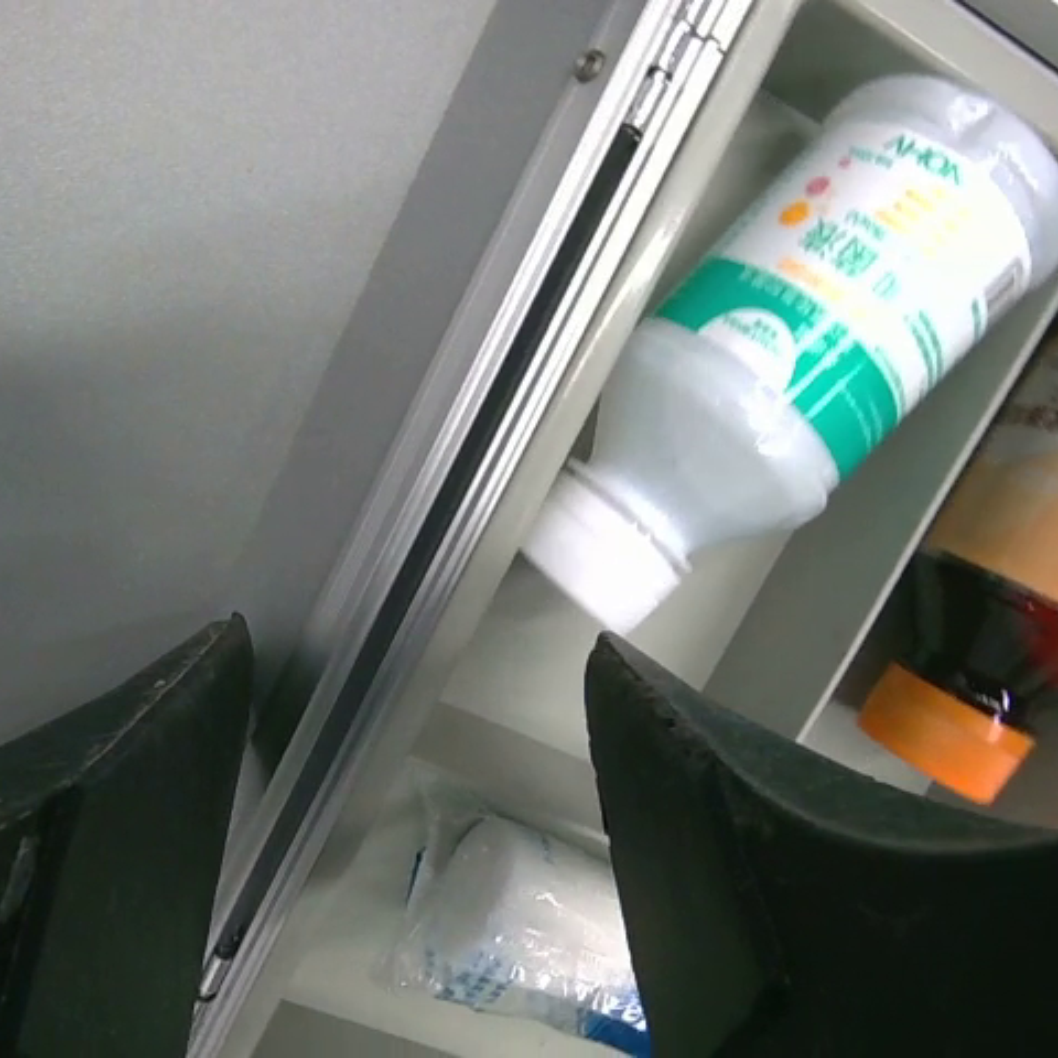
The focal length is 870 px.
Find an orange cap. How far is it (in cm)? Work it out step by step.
Pixel: (951, 739)
Endpoints: (924, 770), (960, 702)
Size in pixels = sqrt((960 - 924)^2 + (770 - 702)^2) = 77 px
Physical size: about 1.6 cm
Depth = focal length * physical size / size in pixels = 870 * 1.6 / 77 = 18.1 cm
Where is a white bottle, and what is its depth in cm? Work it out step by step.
Pixel: (924, 210)
Endpoints: (699, 266), (878, 439)
Size in pixels = sqrt((878 - 699)^2 + (439 - 266)^2) = 249 px
Physical size: about 4.2 cm
Depth = focal length * physical size / size in pixels = 870 * 4.2 / 249 = 14.7 cm
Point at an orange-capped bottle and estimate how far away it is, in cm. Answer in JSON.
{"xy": [1028, 574], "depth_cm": 16.0}
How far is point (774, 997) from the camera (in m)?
0.07
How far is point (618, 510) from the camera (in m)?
0.14
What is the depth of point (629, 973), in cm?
17.5
